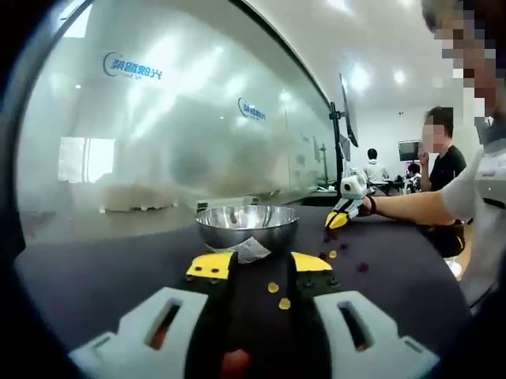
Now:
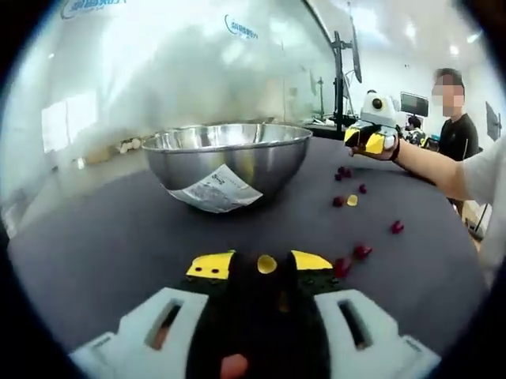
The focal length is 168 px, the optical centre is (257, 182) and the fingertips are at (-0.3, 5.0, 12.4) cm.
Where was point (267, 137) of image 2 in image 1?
[273, 218]
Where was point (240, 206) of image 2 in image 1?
[258, 259]
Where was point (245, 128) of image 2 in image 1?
[259, 210]
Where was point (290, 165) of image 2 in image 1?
[289, 235]
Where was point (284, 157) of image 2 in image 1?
[284, 231]
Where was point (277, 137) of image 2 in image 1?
[280, 218]
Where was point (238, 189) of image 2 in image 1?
[258, 249]
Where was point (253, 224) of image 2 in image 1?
[267, 271]
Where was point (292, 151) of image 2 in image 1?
[289, 229]
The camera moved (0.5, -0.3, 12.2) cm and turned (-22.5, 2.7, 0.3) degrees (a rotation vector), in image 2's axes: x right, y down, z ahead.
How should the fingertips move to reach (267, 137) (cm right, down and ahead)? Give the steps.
Same point in image 1: (273, 218)
Lens distortion: too large to triangulate
Depth: about 25.7 cm
Right of the camera = (x - centre x) * depth / focal length = (267 - 257) * 25.7 / 168 = 1.5 cm
Down from the camera = (y - centre y) * depth / focal length = (137 - 182) * 25.7 / 168 = -6.9 cm
From the fingertips = (right, down, depth) - fingertips = (1.5, -6.9, 25.7) - (-0.3, 5.0, 12.4) = (1.8, -11.9, 13.3) cm
Between the fingers? no
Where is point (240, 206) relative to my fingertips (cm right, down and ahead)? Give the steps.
Same point in image 1: (258, 259)
Lens distortion: too large to triangulate
Depth: about 15.4 cm
Right of the camera = (x - centre x) * depth / focal length = (240 - 257) * 15.4 / 168 = -1.6 cm
Down from the camera = (y - centre y) * depth / focal length = (206 - 182) * 15.4 / 168 = 2.2 cm
From the fingertips = (right, down, depth) - fingertips = (-1.6, 2.2, 15.4) - (-0.3, 5.0, 12.4) = (-1.3, -2.8, 3.0) cm
Between the fingers? no
